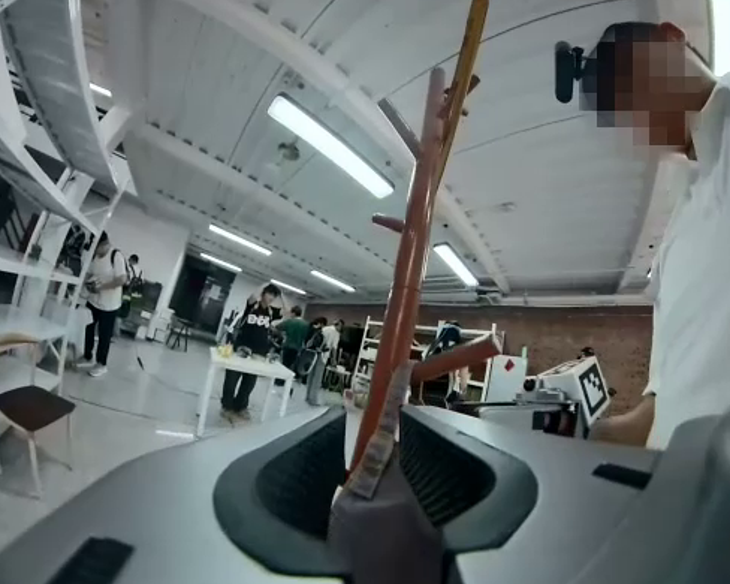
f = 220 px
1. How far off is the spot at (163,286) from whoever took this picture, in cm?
about 414.9 cm
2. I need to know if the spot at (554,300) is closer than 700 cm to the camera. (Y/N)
Y
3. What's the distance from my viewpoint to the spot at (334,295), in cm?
about 559.9 cm
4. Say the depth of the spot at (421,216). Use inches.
about 9.7 in
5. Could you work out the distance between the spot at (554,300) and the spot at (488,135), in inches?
about 123.8 in
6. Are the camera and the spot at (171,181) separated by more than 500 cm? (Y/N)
N
